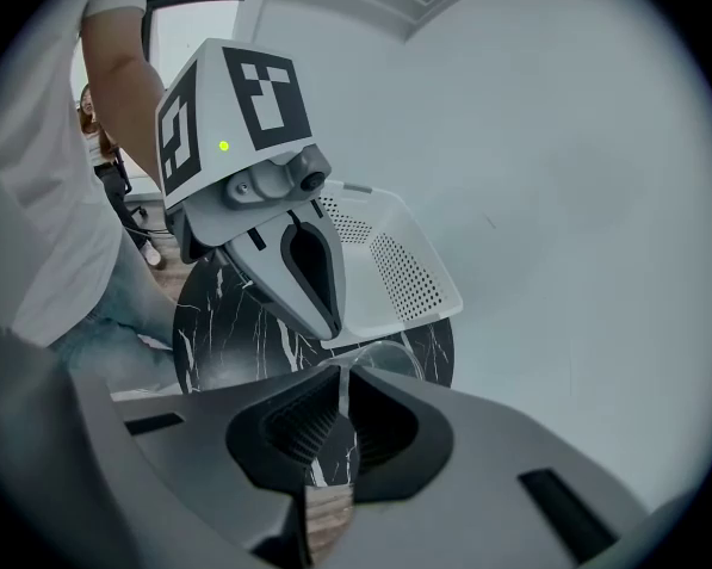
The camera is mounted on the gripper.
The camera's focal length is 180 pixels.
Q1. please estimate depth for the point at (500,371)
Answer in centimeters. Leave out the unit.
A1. 42.0

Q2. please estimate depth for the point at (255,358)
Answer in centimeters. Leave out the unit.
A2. 33.4

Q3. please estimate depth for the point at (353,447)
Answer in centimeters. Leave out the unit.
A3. 32.7

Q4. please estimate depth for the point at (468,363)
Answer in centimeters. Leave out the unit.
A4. 51.4

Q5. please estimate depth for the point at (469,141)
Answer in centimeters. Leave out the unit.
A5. 47.4

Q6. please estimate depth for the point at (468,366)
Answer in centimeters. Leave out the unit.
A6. 51.2

